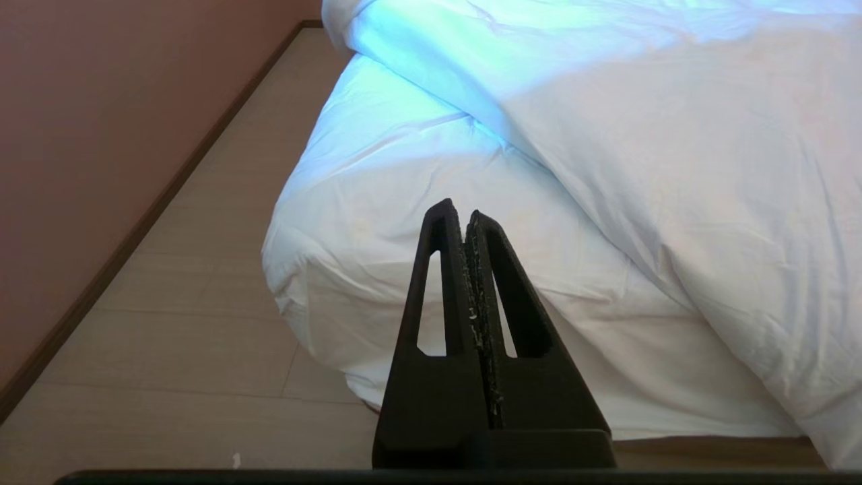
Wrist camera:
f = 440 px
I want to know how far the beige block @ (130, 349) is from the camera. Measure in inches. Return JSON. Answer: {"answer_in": 38.4}
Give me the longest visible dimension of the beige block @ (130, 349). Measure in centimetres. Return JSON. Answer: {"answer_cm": 53.0}
